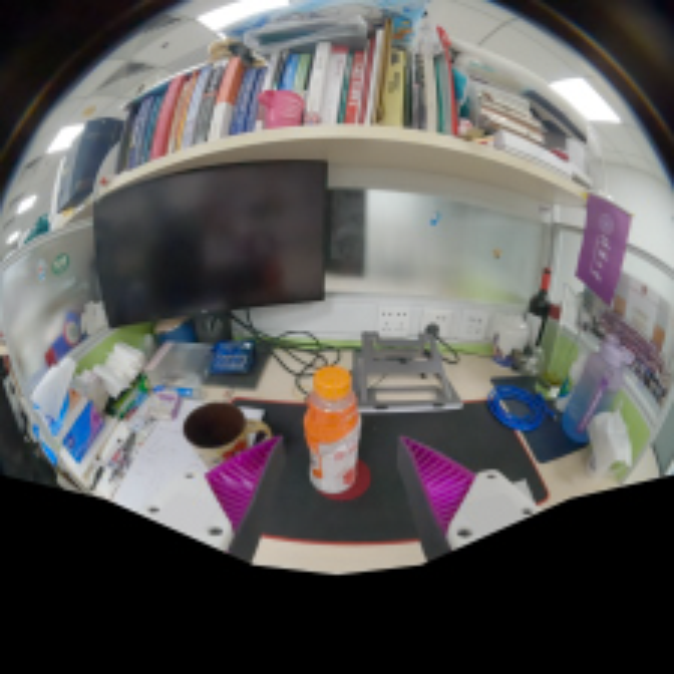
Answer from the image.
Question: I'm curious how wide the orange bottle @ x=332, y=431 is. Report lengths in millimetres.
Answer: 57 mm

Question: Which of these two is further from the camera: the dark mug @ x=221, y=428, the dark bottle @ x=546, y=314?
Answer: the dark bottle

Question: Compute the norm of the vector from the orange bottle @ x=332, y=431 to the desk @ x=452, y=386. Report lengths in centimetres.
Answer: 39.1 cm

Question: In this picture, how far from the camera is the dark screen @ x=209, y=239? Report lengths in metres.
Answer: 0.472 m

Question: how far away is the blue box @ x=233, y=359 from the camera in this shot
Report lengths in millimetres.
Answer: 577 mm

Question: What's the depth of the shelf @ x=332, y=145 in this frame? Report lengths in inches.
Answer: 13.7 in

